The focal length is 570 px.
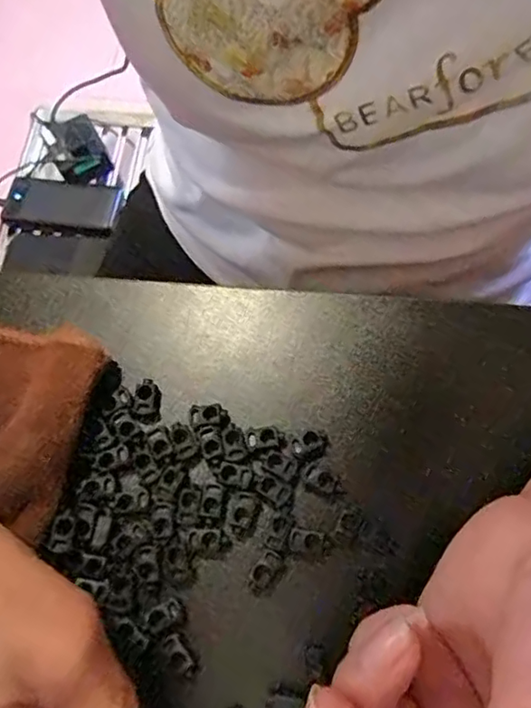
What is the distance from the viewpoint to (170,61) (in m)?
0.26

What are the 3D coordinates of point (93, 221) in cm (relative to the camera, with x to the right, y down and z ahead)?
(-23.3, -18.1, 77.4)

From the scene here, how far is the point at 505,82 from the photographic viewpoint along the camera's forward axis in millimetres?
205

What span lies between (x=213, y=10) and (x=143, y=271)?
13.87 inches

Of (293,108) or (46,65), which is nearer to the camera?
(293,108)

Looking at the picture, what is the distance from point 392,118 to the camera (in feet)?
0.74

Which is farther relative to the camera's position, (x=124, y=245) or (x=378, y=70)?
(x=124, y=245)

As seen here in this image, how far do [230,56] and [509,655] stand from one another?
0.22 m

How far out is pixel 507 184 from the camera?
245 mm

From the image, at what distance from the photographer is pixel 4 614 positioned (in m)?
0.15

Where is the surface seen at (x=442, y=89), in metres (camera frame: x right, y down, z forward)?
(0.068, -0.102, 0.211)

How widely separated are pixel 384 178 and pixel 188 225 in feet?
0.60

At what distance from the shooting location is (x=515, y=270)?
378 mm

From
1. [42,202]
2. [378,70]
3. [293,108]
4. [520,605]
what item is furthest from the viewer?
[42,202]

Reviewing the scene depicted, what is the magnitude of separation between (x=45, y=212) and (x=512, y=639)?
778 millimetres

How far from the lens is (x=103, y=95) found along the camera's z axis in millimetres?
853

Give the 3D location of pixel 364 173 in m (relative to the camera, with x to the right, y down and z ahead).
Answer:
(0.047, -0.086, 0.263)

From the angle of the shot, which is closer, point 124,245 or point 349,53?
point 349,53

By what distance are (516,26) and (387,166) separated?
0.08m

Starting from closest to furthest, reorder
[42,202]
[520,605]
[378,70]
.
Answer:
[520,605], [378,70], [42,202]

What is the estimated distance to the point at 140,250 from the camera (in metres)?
0.54

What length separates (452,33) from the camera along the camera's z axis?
19.7cm

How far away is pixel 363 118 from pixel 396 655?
193 millimetres
